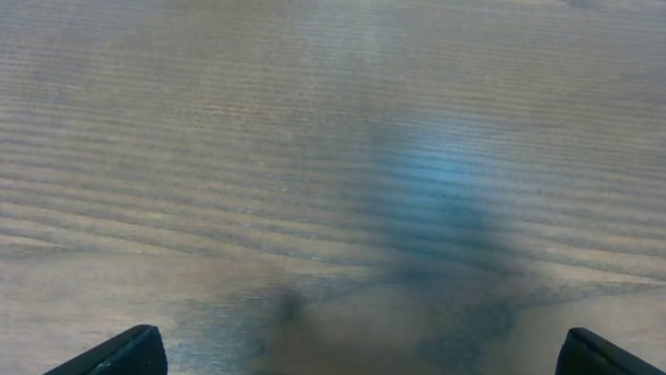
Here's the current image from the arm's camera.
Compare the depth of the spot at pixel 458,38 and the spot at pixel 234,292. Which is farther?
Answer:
The farther one is the spot at pixel 458,38.
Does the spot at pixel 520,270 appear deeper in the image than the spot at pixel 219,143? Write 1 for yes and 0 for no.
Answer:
0
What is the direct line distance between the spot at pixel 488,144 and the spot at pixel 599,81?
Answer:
Just about 3 in.
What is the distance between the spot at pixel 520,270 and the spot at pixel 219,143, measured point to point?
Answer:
Best guess: 6 in.
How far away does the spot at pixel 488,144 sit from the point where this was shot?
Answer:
I'd estimate 8 in.
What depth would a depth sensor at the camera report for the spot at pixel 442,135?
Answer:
That's 9 in.
